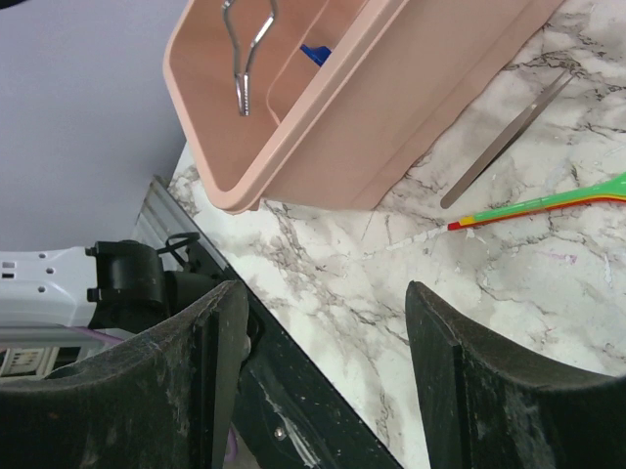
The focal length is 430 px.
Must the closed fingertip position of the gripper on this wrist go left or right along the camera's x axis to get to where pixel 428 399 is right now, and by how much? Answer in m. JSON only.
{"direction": "right", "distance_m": 0.025}

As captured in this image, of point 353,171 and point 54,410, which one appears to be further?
point 353,171

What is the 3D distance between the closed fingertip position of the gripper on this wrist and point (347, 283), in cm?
23.4

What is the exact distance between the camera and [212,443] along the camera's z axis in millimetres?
110

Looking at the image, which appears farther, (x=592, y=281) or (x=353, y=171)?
(x=353, y=171)

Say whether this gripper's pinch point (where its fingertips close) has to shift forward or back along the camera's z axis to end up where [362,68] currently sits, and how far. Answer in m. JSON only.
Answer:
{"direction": "forward", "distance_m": 0.078}

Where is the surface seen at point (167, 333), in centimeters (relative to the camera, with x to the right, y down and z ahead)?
(-3.3, 2.3, 9.8)

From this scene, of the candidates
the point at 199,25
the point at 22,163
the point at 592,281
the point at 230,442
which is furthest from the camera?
the point at 22,163

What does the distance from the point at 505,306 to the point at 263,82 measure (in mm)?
310

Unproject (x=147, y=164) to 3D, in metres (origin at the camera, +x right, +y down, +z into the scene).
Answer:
(-0.266, -0.112, 0.699)

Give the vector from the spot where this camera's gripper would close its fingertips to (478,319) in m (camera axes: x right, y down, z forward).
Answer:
(0.111, 0.039, 0.139)

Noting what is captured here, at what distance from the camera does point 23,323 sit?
38.8cm

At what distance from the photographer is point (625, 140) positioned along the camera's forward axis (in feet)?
0.789

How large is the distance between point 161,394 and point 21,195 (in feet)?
2.205

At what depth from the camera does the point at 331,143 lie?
264 millimetres

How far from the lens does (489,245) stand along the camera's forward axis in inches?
11.46

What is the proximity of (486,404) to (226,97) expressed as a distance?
1.244 ft

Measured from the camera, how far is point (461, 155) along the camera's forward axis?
1.045 ft

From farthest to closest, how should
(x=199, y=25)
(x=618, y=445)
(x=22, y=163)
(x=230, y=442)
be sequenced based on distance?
1. (x=22, y=163)
2. (x=230, y=442)
3. (x=199, y=25)
4. (x=618, y=445)

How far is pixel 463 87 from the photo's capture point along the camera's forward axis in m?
0.293

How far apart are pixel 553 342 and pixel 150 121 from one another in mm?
625

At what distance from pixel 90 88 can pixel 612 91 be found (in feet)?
2.034

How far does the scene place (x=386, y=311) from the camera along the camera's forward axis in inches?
13.58

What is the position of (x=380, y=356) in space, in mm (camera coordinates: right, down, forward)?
(56, 99, 342)

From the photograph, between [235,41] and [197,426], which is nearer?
[197,426]

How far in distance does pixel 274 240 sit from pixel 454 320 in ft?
1.226

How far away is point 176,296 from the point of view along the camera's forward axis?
1.522ft
